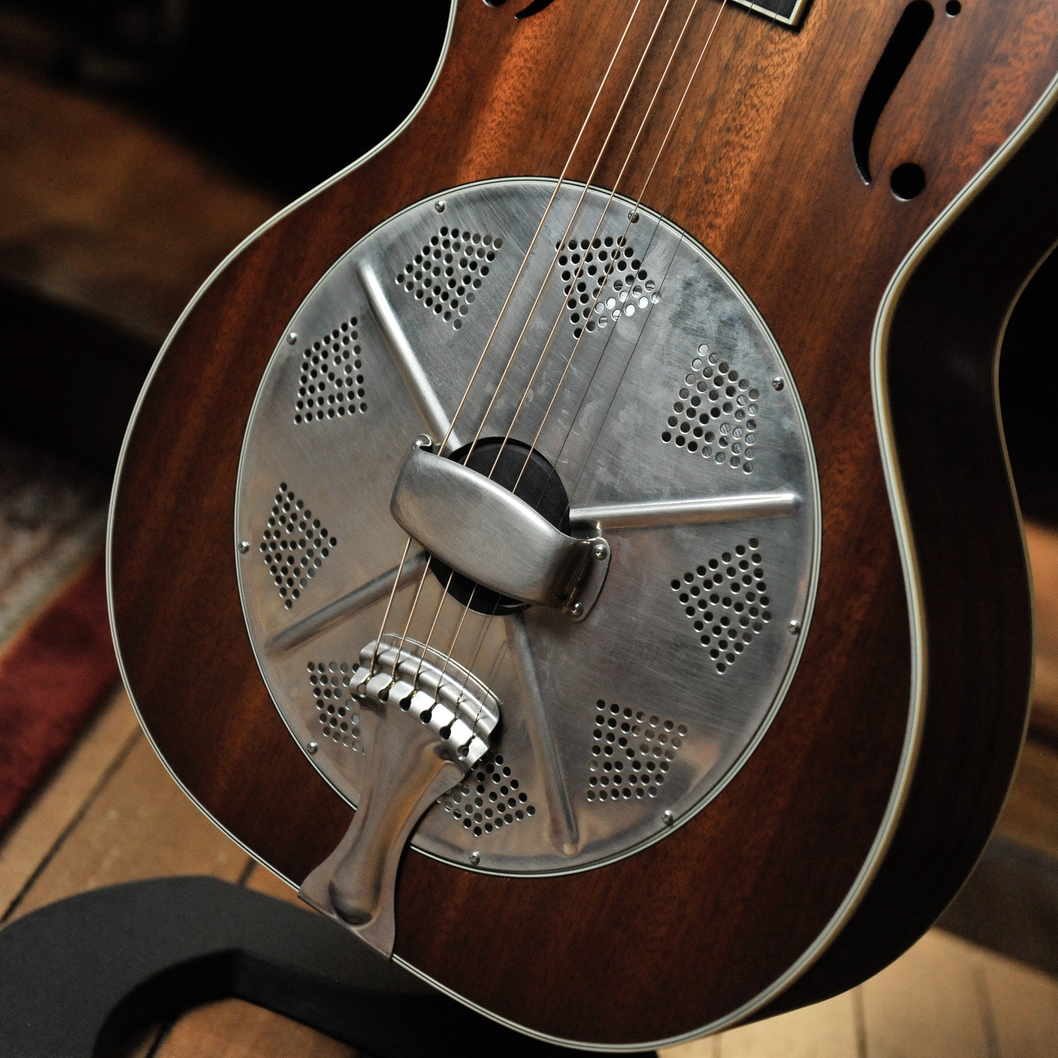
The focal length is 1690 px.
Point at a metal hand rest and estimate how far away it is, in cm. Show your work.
Pixel: (495, 536)
Edges: (398, 481), (597, 593)
Size in pixels = sqrt((597 - 398)^2 + (593 - 481)^2) = 228 px
Real size ≈ 8.8 cm
Depth = focal length * real size / size in pixels = 1690 * 8.8 / 228 = 65.2 cm
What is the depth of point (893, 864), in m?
0.619
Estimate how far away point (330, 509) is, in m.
0.722
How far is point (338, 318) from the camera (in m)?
0.727
